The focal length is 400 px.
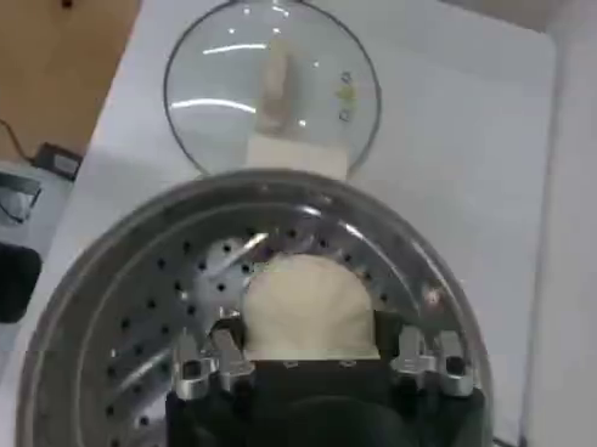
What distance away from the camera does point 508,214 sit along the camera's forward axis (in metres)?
0.527

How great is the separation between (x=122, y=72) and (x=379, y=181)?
0.372 metres

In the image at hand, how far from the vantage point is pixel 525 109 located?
56.7 cm

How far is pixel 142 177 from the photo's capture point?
0.493m

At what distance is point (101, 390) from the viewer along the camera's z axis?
0.961 feet

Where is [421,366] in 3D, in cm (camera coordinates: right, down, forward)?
(3.9, 4.6, 12.7)

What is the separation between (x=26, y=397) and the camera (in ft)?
0.747

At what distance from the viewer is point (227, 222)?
0.332 meters

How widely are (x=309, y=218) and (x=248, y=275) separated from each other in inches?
2.74

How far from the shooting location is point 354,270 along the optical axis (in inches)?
12.89

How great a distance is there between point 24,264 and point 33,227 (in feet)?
0.310

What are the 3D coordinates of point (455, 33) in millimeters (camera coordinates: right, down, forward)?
(230, -278, 585)

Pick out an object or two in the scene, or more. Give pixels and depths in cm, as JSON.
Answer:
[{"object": "steamed baozi", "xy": [307, 304], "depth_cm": 18.8}]

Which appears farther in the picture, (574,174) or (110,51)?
(110,51)

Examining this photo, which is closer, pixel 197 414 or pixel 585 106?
pixel 197 414

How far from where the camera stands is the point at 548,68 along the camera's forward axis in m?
0.588

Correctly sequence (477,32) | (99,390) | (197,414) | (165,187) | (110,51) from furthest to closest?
(110,51) → (477,32) → (165,187) → (99,390) → (197,414)

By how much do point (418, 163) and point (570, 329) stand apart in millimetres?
263
